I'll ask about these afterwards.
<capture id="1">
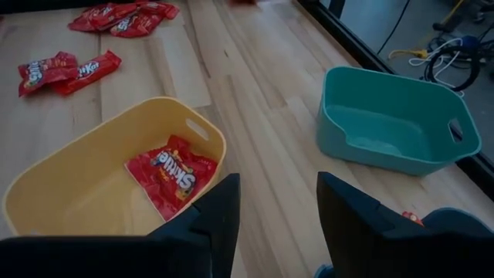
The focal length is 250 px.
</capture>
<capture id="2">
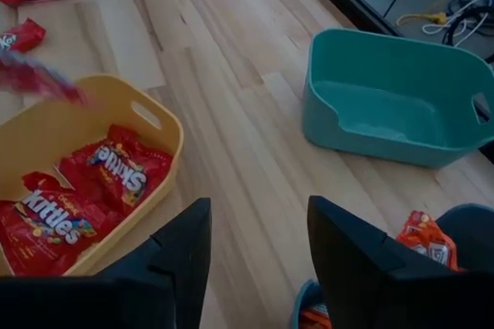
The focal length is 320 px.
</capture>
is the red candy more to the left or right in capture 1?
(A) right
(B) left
B
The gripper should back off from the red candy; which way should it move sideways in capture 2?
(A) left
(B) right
B
